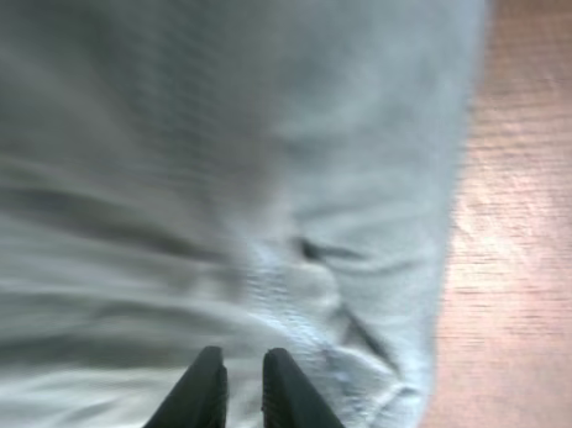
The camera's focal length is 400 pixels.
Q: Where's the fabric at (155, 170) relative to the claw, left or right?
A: left
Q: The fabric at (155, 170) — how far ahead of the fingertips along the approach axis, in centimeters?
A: roughly 3.1 centimeters
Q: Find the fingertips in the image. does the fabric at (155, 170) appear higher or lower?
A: higher
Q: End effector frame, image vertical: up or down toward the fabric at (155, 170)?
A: up
